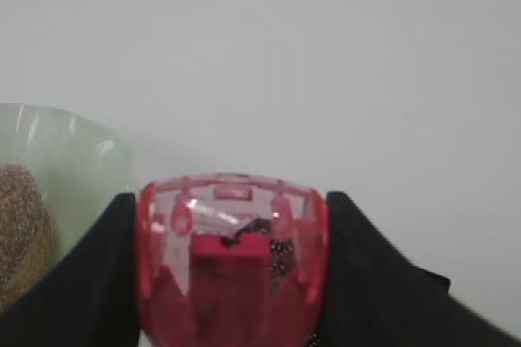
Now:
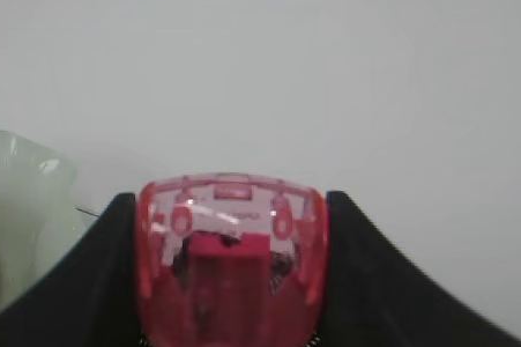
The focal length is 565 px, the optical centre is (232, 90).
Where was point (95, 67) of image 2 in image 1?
[136, 52]
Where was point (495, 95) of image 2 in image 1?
[518, 92]
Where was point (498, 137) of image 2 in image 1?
[520, 132]
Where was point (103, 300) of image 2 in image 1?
on the gripper
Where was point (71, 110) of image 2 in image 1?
[115, 92]
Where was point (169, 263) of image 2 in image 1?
moved
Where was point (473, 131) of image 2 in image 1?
[496, 126]
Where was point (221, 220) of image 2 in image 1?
moved
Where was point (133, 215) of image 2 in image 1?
on the gripper
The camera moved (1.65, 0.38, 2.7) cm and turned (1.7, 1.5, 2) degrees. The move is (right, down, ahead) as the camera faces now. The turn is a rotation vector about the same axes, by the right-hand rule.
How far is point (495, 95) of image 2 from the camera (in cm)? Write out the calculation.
Same point in image 1: (518, 92)
Lens distortion: small
Without the rotation = (518, 92) rotated by (-1.7, -1.5, -2) degrees = (500, 99)
Parallax in x = 500 - 495 = 5 px, too small to triangulate
Depth ≈ 43.1 cm
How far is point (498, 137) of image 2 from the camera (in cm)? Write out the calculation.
Same point in image 1: (520, 132)
Lens distortion: small
Without the rotation = (520, 132) rotated by (-1.7, -1.5, -2) degrees = (504, 139)
Parallax in x = 504 - 498 = 6 px, too small to triangulate
Depth ≈ 38.9 cm
